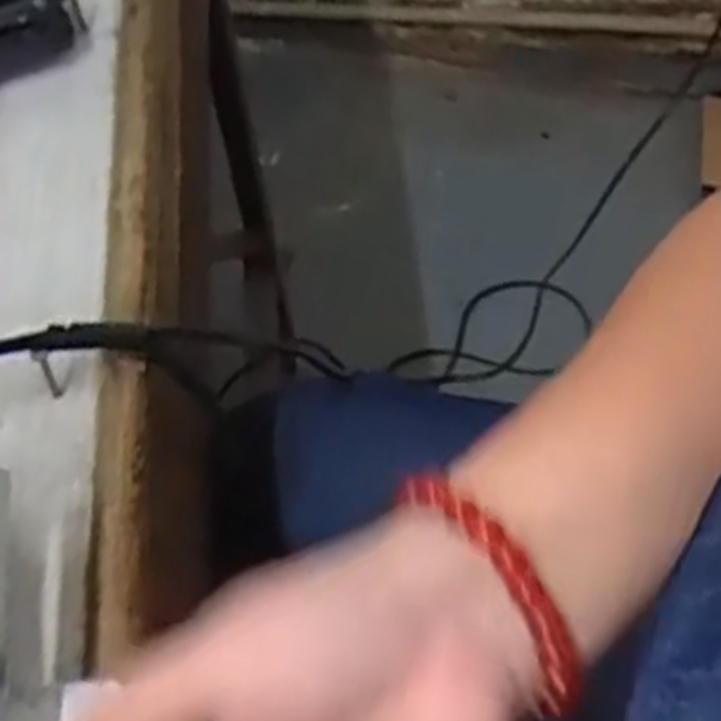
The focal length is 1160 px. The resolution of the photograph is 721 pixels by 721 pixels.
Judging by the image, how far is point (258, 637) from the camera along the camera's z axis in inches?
11.51

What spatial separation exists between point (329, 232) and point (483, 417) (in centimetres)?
77.6

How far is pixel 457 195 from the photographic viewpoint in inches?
58.00

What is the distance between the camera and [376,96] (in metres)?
1.478

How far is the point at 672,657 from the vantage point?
0.254m

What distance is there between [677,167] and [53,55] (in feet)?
2.832

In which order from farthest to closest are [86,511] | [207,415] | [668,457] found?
1. [207,415]
2. [86,511]
3. [668,457]

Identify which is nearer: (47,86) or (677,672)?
(677,672)

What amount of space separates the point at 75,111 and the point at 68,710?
11.43 inches

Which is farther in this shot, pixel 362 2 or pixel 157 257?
pixel 362 2

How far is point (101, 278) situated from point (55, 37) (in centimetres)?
15.1

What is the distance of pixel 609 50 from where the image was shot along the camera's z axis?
140.4 centimetres

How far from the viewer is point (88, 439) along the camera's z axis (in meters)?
0.455

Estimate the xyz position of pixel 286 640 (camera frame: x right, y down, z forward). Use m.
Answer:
(-0.018, 0.068, 0.292)

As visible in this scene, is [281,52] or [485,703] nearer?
[485,703]

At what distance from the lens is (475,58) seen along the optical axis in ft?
4.758

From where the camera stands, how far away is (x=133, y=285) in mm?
484

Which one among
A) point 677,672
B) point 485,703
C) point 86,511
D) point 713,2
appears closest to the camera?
point 677,672

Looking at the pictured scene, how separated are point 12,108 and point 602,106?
40.71 inches

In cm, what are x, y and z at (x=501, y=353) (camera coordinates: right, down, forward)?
(15.6, -0.8, 127.6)

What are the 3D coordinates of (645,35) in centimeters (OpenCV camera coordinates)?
(35.0, -39.9, 137.8)

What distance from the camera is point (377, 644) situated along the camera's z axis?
29.5 cm

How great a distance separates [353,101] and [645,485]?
119.5cm
